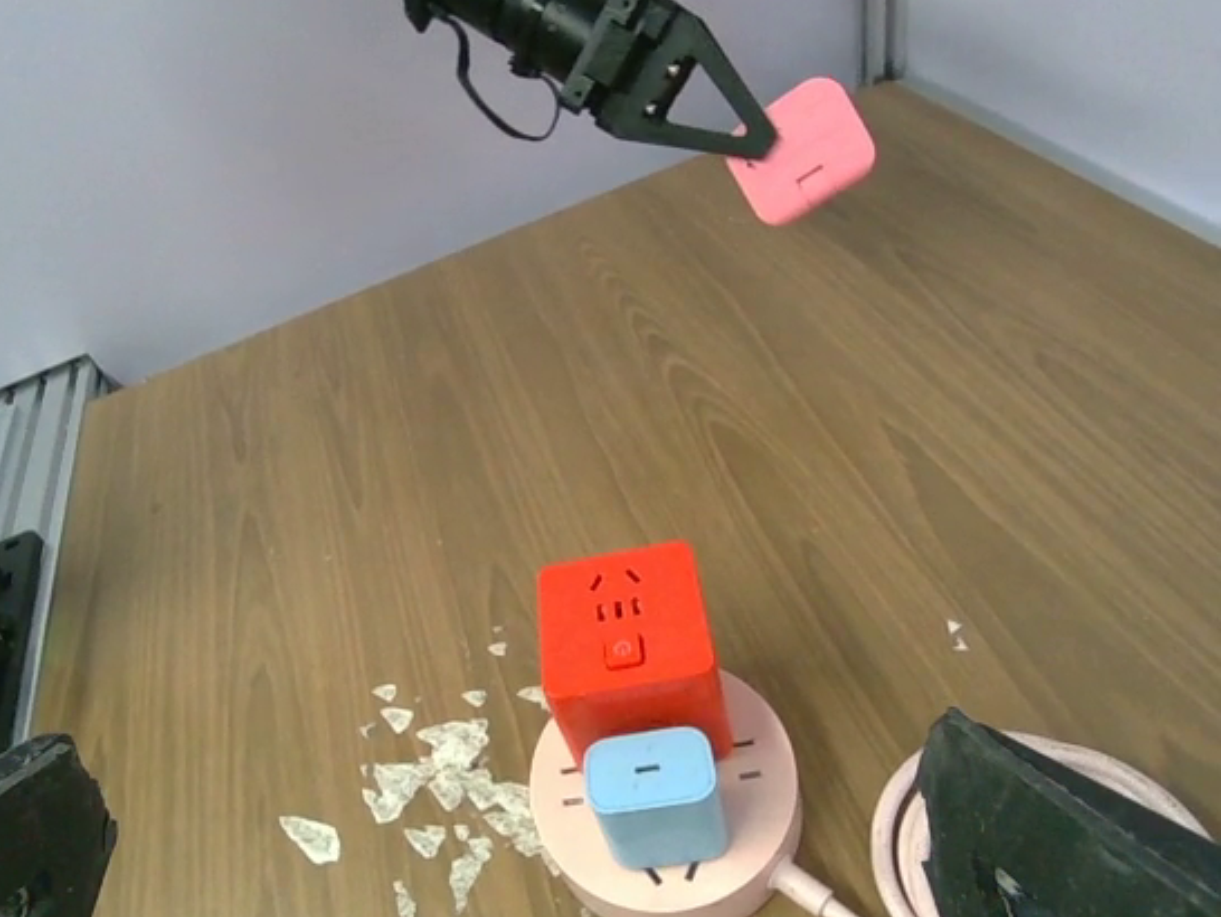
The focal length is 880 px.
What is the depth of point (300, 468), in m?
0.564
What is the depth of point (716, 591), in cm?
41.2
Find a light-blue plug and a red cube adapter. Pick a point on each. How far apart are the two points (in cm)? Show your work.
Light-blue plug: at (651, 783), depth ~ 28.1 cm
Red cube adapter: at (627, 649), depth ~ 29.7 cm
Gap across the image ~ 4.1 cm
Depth gap = 29.7 - 28.1 = 1.6 cm
Total distance = sqrt(gap across the image**2 + depth gap**2) = sqrt(4.1**2 + 1.6**2) = 4.4 cm
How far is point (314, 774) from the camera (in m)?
0.403
